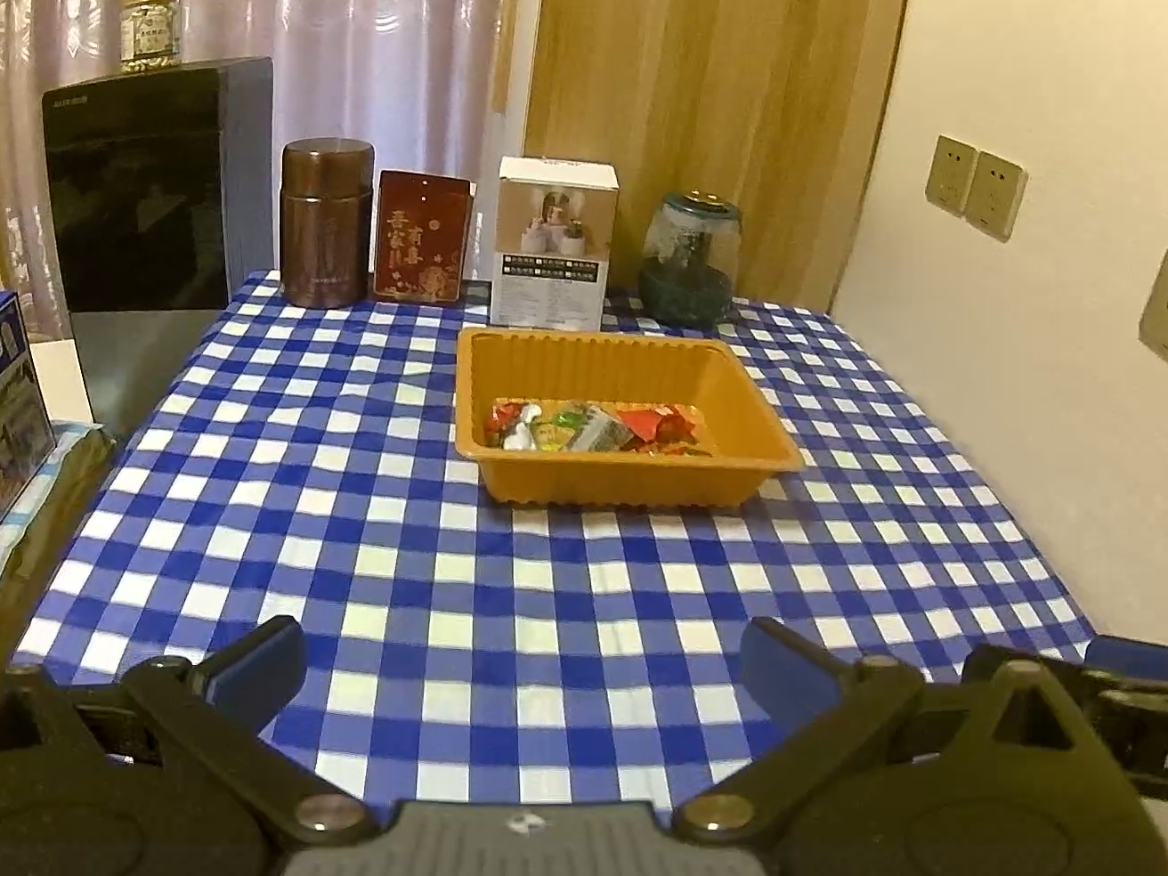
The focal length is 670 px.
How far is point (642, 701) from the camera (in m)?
0.387
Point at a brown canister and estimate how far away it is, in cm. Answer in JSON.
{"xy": [325, 221], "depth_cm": 71.8}
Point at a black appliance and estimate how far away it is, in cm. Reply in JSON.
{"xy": [151, 182], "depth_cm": 82.0}
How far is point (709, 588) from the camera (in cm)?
47.3
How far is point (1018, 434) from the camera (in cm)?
58.0
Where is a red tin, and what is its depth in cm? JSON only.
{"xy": [424, 235], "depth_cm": 75.6}
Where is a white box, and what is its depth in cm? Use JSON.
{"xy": [556, 239], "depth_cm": 73.2}
